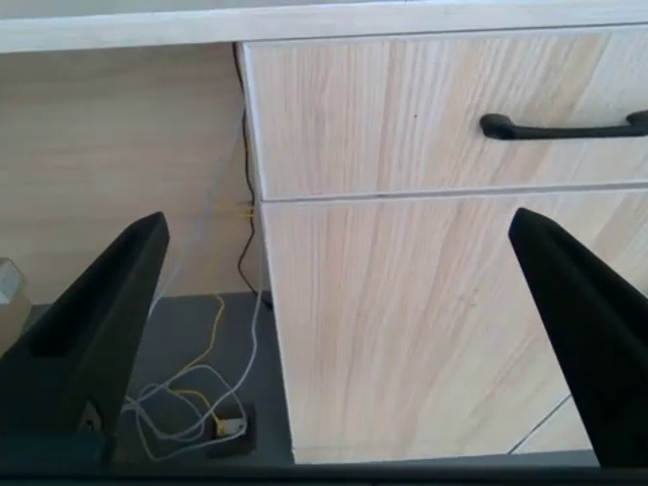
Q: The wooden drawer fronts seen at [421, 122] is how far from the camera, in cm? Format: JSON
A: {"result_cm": 32.6}
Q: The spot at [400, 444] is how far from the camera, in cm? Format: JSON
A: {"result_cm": 91.8}
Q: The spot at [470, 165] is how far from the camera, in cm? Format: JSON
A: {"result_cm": 36.9}
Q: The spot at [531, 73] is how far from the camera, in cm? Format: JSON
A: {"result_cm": 30.3}
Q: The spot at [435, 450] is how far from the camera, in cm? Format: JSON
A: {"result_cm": 96.9}
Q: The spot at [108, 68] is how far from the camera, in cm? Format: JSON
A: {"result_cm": 75.6}
